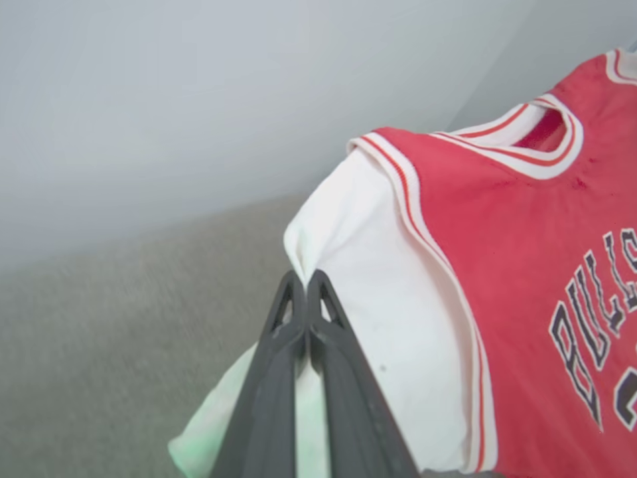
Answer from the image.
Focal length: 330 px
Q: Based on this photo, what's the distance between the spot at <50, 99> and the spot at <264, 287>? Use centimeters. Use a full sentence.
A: The segment joining the spot at <50, 99> and the spot at <264, 287> has a length of 18.8 cm.
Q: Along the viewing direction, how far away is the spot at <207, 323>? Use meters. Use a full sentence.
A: Measured from the camera, the spot at <207, 323> is 0.198 m away.
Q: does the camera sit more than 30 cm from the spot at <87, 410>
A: No.
